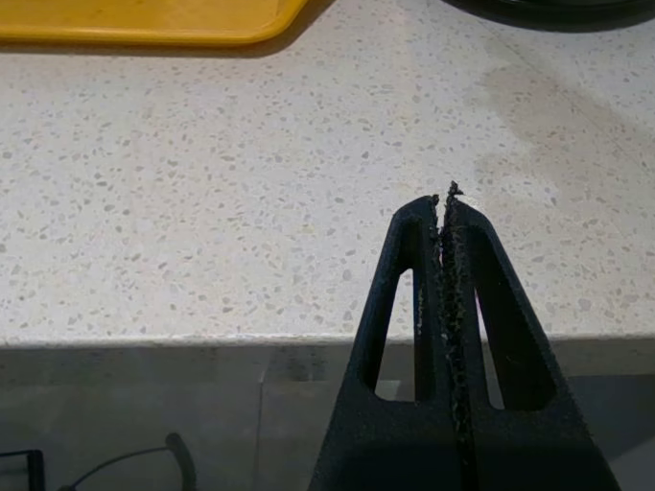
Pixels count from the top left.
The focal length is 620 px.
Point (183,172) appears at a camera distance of 0.282 metres.
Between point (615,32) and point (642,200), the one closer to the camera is point (642,200).
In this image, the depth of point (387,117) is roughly 0.303 metres.
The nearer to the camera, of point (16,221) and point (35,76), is point (16,221).
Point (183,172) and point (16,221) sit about 0.071 metres from each other.
